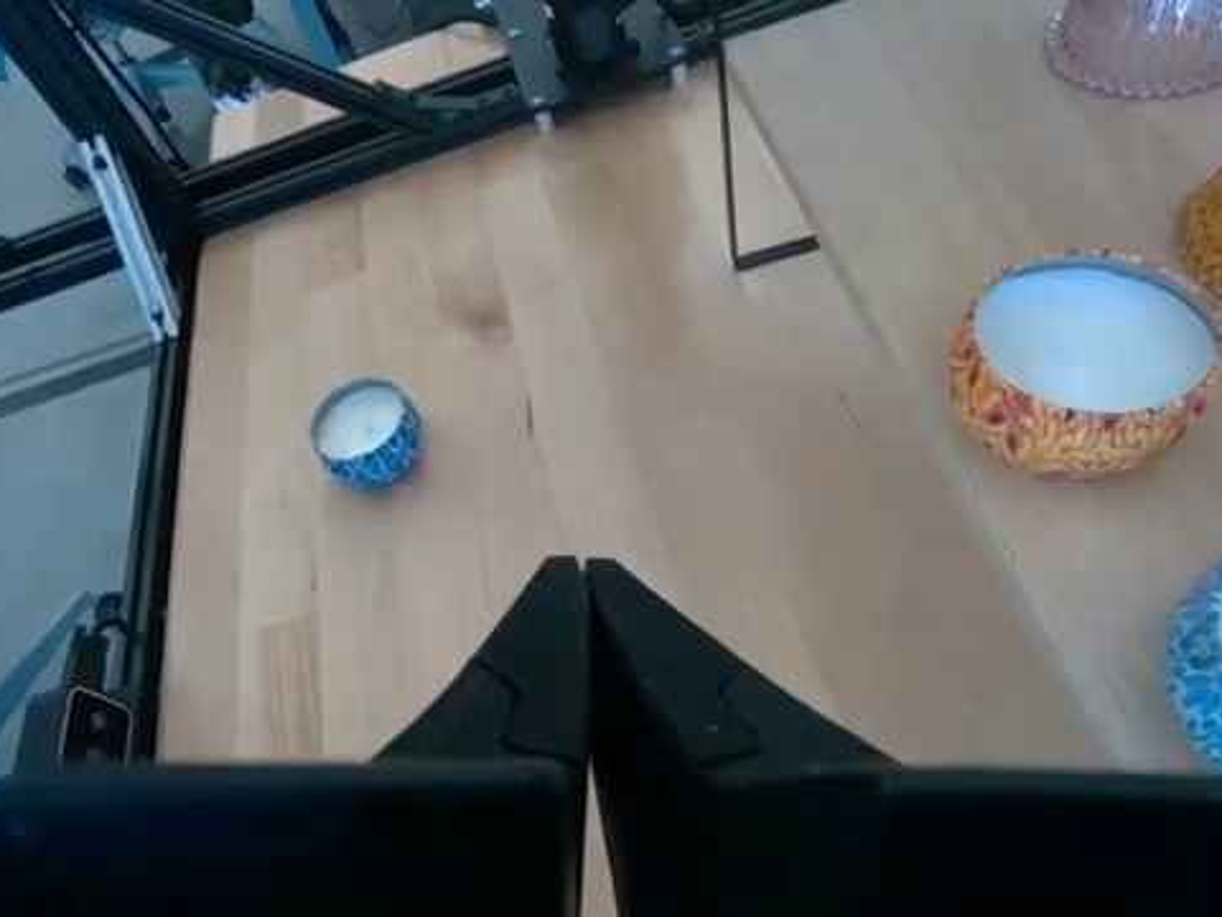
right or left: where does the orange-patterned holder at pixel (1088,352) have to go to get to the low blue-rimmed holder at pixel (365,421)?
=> left
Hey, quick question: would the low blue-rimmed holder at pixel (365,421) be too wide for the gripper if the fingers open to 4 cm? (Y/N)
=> Y
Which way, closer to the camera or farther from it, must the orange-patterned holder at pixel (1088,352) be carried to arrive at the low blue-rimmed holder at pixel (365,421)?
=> farther
